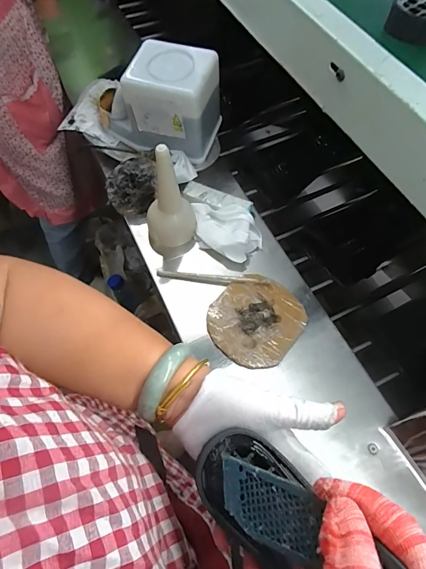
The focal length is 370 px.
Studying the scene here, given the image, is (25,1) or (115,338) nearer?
(115,338)

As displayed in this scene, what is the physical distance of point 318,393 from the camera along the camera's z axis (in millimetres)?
599

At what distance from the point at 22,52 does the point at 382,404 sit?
1025 mm

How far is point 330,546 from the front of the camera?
0.561 feet

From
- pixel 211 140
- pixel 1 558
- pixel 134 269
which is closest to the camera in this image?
pixel 1 558

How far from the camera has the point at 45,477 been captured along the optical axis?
0.18m

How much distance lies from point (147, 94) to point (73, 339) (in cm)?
53.1

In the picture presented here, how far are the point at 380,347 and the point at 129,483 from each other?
541 millimetres

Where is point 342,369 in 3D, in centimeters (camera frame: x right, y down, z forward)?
(20.9, 13.7, 59.9)

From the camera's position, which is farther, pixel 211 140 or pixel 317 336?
pixel 211 140

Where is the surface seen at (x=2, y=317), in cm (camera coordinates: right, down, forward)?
(-16.2, 2.5, 28.3)

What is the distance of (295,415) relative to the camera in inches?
10.55

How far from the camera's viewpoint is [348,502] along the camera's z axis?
0.18 metres

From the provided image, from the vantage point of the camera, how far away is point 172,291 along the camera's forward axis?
2.874 ft

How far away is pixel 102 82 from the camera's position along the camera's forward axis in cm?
83.7

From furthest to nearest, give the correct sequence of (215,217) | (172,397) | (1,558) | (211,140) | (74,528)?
(211,140), (215,217), (172,397), (74,528), (1,558)

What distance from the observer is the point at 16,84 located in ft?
2.68

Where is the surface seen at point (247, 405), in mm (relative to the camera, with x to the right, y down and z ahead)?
(26, 89, 274)

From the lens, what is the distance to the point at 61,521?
0.18 metres

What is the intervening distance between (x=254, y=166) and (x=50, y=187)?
573 millimetres

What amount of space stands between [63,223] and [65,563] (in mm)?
1057

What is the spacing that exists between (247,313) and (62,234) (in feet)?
2.57

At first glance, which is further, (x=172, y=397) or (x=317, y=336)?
(x=317, y=336)
